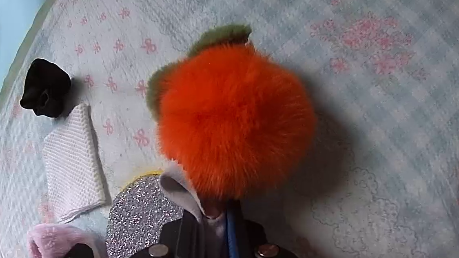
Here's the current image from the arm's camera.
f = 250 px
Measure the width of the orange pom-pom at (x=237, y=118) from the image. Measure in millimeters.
58 millimeters

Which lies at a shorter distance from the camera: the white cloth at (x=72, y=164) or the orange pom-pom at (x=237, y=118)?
The orange pom-pom

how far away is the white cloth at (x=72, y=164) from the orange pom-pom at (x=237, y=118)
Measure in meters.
0.202 meters

